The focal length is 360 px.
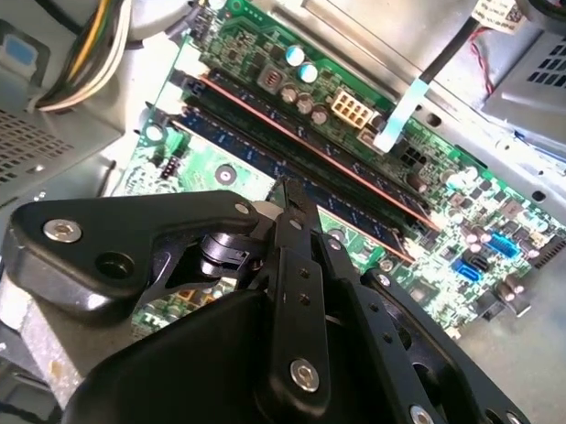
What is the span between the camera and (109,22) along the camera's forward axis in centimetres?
17.0

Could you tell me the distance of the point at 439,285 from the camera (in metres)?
0.236

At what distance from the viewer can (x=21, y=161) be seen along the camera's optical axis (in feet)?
0.449

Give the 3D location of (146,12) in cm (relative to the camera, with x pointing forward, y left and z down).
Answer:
(17.6, 6.7, -9.8)

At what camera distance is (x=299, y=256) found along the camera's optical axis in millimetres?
100

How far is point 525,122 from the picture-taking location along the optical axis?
163 millimetres

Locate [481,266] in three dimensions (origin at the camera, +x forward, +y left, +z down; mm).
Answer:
(224, -123, 34)

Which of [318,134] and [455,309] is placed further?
[455,309]

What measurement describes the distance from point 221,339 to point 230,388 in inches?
0.43

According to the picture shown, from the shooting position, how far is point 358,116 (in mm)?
177

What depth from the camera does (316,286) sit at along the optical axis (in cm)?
9.0

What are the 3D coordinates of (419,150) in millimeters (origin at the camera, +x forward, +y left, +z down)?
(195, -74, -33)

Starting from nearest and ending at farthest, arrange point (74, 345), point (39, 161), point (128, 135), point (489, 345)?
1. point (74, 345)
2. point (39, 161)
3. point (128, 135)
4. point (489, 345)

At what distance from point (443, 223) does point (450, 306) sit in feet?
0.269

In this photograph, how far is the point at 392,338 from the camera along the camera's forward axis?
0.083 metres

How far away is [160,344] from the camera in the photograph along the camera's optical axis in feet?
0.204

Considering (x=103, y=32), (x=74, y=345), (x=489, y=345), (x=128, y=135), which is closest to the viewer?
(x=74, y=345)

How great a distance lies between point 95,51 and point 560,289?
0.283m

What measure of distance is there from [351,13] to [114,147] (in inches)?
5.71

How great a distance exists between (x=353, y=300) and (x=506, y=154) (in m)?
0.174

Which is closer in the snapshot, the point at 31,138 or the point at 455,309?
the point at 31,138

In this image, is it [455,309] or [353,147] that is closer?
[353,147]
